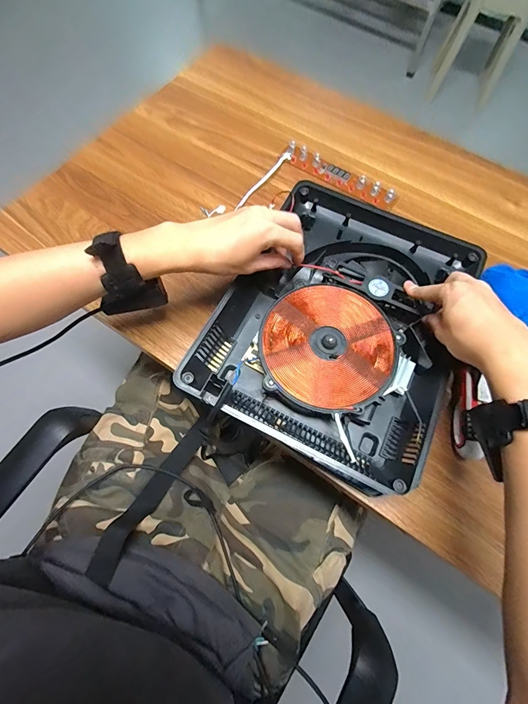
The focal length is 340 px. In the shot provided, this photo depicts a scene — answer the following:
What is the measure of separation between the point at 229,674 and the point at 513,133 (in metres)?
2.874

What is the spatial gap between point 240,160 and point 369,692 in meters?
0.751

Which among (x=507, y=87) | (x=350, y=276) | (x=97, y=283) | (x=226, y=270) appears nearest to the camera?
(x=97, y=283)

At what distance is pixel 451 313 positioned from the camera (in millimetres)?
337

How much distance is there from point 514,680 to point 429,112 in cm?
251.8

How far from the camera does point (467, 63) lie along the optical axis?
186.4 centimetres

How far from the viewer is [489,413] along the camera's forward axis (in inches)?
11.03

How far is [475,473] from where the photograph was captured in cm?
39.7

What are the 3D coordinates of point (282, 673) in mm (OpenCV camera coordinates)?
(25, 432, 464)

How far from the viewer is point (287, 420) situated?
39.1 cm

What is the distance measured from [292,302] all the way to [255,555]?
0.367 m

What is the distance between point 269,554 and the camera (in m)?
0.496

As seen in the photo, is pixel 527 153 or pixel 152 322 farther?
pixel 527 153

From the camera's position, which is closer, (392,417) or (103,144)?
(392,417)

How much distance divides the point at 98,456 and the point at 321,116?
2.325ft

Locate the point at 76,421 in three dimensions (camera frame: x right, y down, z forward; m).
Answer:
(-0.270, 0.100, 0.491)

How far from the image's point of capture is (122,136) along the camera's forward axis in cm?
57.3

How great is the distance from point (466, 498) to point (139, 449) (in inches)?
17.97

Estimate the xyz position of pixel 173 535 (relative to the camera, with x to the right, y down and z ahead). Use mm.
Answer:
(-125, 255, 475)

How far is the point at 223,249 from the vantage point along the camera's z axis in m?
0.351

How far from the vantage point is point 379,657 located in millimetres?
399

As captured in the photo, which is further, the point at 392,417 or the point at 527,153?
the point at 527,153

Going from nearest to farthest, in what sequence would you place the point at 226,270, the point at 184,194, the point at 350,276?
the point at 226,270 → the point at 350,276 → the point at 184,194
